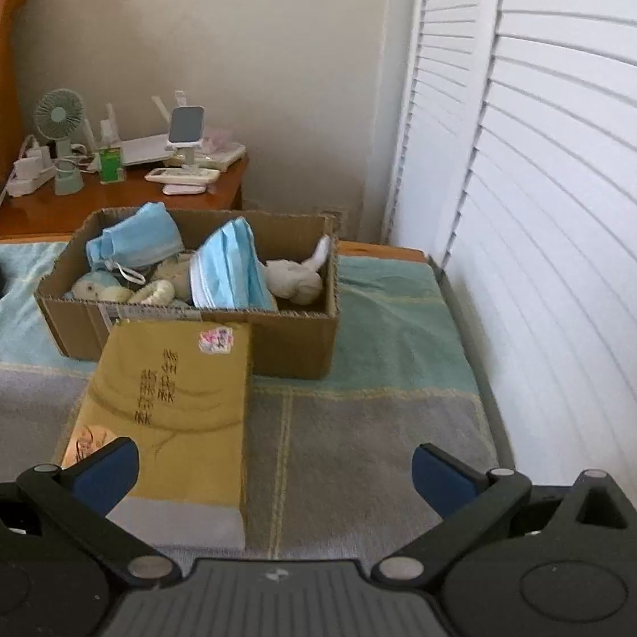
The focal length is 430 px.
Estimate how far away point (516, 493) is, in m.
0.075
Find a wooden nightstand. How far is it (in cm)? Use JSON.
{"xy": [42, 216], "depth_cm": 66.2}
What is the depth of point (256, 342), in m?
0.292
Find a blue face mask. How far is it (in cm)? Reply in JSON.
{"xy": [226, 277], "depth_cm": 29.8}
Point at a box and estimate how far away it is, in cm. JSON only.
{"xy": [166, 386], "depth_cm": 23.2}
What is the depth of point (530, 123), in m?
0.252
